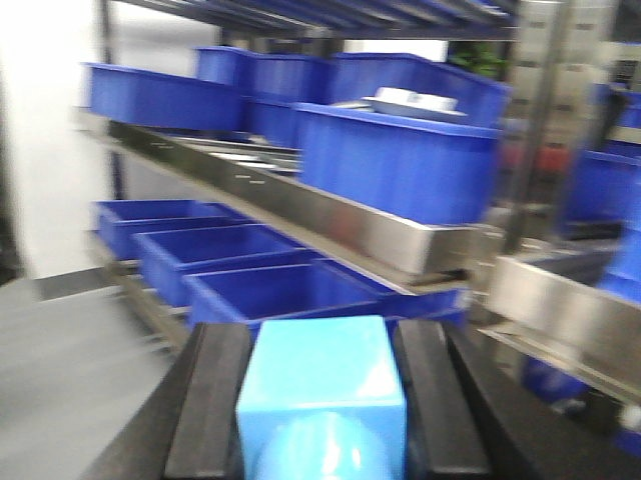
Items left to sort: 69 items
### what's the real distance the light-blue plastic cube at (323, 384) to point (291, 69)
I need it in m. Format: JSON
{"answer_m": 1.76}

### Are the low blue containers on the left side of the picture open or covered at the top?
open at the top

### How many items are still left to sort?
69 items

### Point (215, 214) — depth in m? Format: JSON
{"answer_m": 2.19}

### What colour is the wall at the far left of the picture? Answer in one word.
White

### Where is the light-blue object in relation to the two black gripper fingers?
The light-blue object is between the two black gripper fingers.

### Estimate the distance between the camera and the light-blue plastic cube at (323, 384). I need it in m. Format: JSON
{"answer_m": 0.09}

